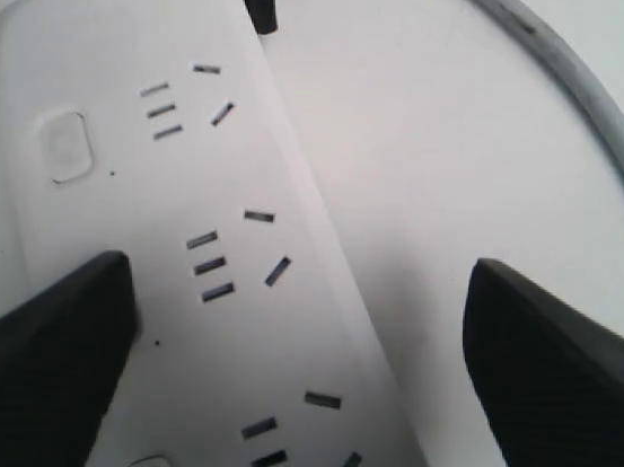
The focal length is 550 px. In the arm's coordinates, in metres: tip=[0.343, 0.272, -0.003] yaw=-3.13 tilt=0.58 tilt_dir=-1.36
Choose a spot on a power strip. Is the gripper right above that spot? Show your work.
Power strip: pixel (152, 150)
Spot straight below the gripper: (300, 328)
Offset right in the image ≈ -0.034 m
Offset up in the image ≈ 0.038 m
Image right, in the arm's axes = (cos(yaw), sin(yaw)) = (cos(-3.13), sin(-3.13)) = (-1.000, -0.012)
Image up, in the arm's axes = (-sin(yaw), cos(yaw)) = (0.012, -1.000)
Move = offset right × image right + offset up × image up = -0.034 × (-1.000, -0.012) + 0.038 × (0.012, -1.000) = (0.034, -0.038) m
Goal = tip + move = (0.343, 0.272) + (0.034, -0.038) = (0.377, 0.234) m
Distance to move = √(0.034² + (-0.038)²) = 0.051 m
Lined up (within 0.02 m)? 0.051 ≥ 0.02, so no
